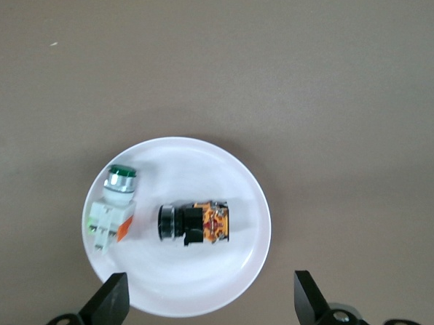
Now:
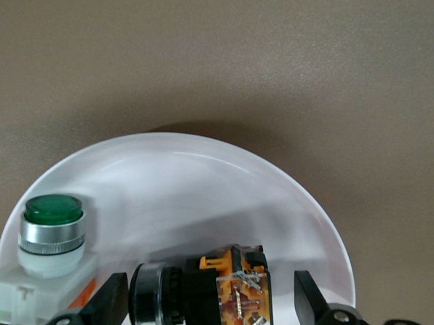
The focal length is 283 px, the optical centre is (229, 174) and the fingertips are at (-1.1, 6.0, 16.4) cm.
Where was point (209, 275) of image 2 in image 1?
[198, 209]
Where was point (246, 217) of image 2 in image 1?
[219, 186]
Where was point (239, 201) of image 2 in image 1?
[216, 176]
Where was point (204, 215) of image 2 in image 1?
[198, 182]
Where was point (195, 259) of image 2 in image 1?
[191, 204]
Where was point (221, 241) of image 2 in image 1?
[205, 197]
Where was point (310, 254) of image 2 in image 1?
[250, 206]
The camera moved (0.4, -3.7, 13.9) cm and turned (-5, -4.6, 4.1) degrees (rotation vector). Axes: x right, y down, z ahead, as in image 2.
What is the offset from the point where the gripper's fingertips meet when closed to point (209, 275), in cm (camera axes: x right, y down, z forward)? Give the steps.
Match in image 1: (198, 209)
Lens distortion: small
Corrected for the turn = (198, 209) rotated by (5, 4.6, -4.1) degrees = (223, 185)
Shift in y = 185 − 275 = -90 px
Pixels from centre = 185 − 174 = 11 px
Depth = (focal length × move down − pixels from centre × move ahead) / shift = (283 × (-3.7) − 11 × 13.9) / (-90) = (-1047.1 − 152.9) / (-90) = -1200 / (-90) = 13.3 cm
Right of the camera = (x − centre x) × depth / focal length = (209 − 229) × 13.3 / 283 = -0.9 cm
Down from the camera = (y − centre y) × depth / focal length = (275 − 174) × 13.3 / 283 = 4.7 cm
From the fingertips = (right, down, depth) − fingertips = (-0.9, 4.7, 13.3) − (-1.1, 6.0, 16.4) = (0.2, -1.3, -3.1) cm
If I closed now, would that point be between the fingertips? maybe
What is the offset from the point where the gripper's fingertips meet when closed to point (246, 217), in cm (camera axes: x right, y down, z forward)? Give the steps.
Match in image 1: (219, 186)
Lens distortion: small
Corrected for the turn = (219, 186) rotated by (5, 4.6, -4.1) degrees = (242, 161)
Shift in y = 161 − 217 = -56 px
Pixels from centre = 161 − 174 = -13 px
Depth = (focal length × move down − pixels from centre × move ahead) / shift = (283 × (-3.7) − (-13) × 13.9) / (-56) = (-1047.1 − (-180.7)) / (-56) = -866.4 / (-56) = 15.5 cm
Right of the camera = (x − centre x) × depth / focal length = (246 − 229) × 15.5 / 283 = 0.9 cm
Down from the camera = (y − centre y) × depth / focal length = (217 − 174) × 15.5 / 283 = 2.4 cm
From the fingertips = (right, down, depth) − fingertips = (0.9, 2.4, 15.5) − (-1.1, 6.0, 16.4) = (2.0, -3.6, -0.9) cm
If I closed now, would that point be between the fingertips? no
